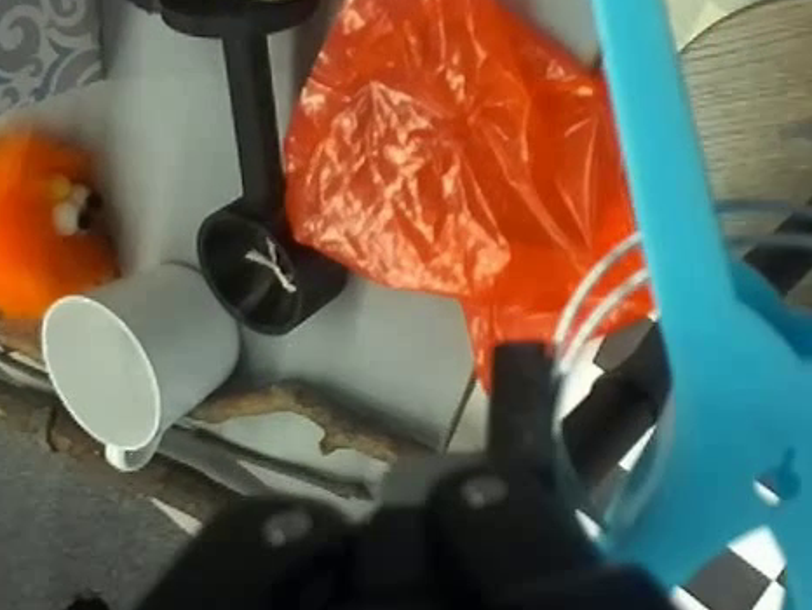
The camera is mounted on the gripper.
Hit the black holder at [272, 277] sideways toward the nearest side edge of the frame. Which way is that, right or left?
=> left
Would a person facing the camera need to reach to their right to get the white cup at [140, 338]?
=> yes
